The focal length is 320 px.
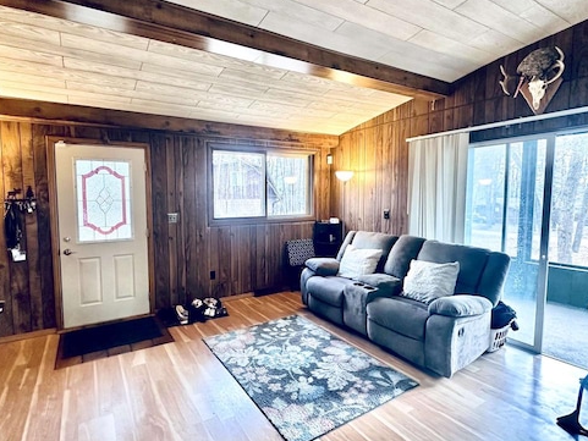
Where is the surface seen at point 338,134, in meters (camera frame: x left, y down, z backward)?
(-0.65, -1.36, -5.15)

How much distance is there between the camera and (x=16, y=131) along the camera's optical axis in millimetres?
2860

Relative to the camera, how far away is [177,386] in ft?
7.77

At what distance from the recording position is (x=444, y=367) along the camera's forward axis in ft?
8.67

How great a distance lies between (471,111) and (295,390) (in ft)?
10.7

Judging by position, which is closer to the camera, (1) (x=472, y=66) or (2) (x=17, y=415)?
(2) (x=17, y=415)

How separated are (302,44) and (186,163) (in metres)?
2.12

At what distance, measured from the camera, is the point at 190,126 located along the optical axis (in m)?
3.79

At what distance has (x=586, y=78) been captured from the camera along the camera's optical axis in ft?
9.42

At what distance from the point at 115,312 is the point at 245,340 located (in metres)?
1.63

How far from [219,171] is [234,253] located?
1.16 metres

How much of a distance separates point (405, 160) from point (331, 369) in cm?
273

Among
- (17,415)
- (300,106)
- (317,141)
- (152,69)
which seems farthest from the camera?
(317,141)

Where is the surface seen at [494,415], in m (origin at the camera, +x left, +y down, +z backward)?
(-1.28, 1.27, -2.25)

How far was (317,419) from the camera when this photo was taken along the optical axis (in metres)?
2.10

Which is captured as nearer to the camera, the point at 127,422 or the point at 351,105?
the point at 127,422

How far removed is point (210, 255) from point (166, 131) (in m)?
1.70

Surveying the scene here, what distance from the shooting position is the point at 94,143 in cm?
326

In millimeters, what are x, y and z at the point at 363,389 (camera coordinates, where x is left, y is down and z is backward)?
(-496, 1256, -2461)

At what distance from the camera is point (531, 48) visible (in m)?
3.14

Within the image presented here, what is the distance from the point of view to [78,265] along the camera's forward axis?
3249mm

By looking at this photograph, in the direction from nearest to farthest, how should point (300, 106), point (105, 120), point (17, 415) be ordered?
point (17, 415), point (105, 120), point (300, 106)

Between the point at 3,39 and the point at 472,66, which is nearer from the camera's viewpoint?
the point at 3,39
